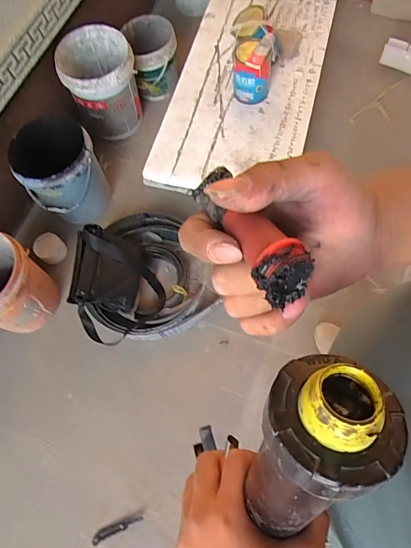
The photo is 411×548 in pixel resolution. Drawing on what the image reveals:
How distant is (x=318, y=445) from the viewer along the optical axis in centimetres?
16.9

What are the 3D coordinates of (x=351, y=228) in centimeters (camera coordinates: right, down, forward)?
(8.3, -2.6, 21.9)

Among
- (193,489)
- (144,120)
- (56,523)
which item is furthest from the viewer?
(144,120)

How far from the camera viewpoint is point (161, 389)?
4.534 ft

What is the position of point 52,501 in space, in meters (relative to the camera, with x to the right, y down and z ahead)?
(-0.507, 0.756, 1.268)

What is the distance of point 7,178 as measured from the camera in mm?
1480

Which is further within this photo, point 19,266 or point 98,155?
point 98,155

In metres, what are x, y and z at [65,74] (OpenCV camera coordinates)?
(-0.539, -0.771, 1.475)

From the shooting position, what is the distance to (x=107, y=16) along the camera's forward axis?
5.501 feet

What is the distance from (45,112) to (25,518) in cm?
144.0

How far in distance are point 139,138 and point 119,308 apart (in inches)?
34.07

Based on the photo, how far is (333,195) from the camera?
0.204 meters

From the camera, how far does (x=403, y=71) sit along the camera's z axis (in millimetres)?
1695

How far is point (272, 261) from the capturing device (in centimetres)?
17.0

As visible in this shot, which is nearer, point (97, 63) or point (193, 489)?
point (193, 489)

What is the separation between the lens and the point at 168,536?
119.7 cm

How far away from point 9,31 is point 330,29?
129.2cm

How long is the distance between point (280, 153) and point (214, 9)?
2.625 ft

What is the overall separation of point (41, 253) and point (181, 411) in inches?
33.60

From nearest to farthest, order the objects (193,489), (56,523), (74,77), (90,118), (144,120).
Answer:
(193,489), (56,523), (74,77), (90,118), (144,120)

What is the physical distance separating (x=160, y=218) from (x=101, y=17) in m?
0.947

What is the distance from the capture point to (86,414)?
1369 mm

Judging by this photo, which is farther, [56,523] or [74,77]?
[74,77]
